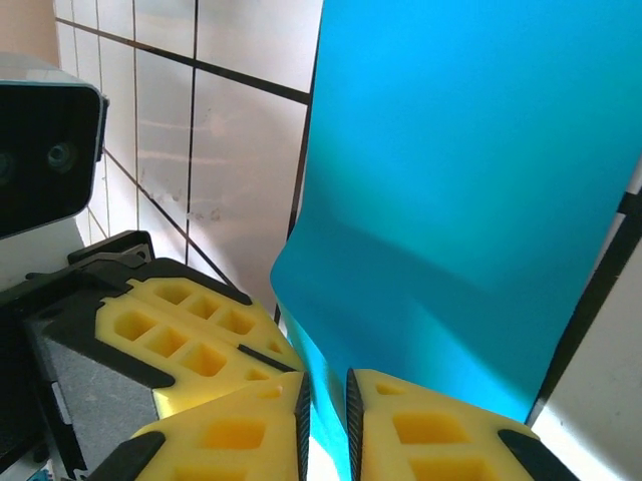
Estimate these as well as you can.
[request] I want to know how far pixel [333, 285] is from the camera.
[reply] 14.2 centimeters
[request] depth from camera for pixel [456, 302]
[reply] 10.4 centimeters
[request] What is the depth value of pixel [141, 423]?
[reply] 9.8 centimeters
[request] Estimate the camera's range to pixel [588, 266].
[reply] 7.9 centimeters
